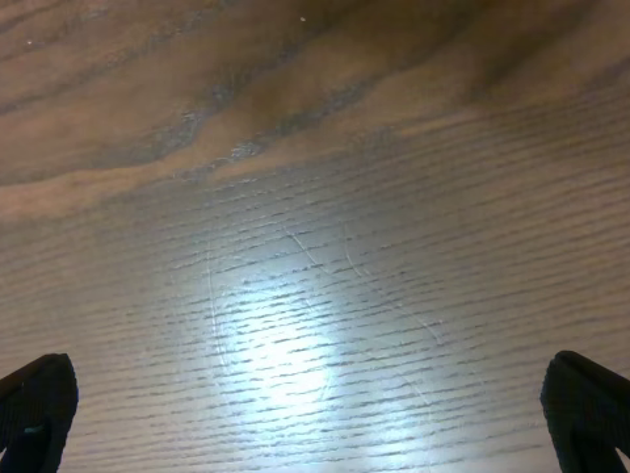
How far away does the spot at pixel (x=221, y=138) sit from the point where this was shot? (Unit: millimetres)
From where the picture was taken, the spot at pixel (x=221, y=138) is about 166 millimeters away.

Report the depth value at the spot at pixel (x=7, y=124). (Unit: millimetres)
The spot at pixel (x=7, y=124) sits 175 millimeters from the camera.

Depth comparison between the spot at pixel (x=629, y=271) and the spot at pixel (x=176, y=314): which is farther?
When the spot at pixel (x=629, y=271) and the spot at pixel (x=176, y=314) are compared by camera distance, the farther is the spot at pixel (x=176, y=314).

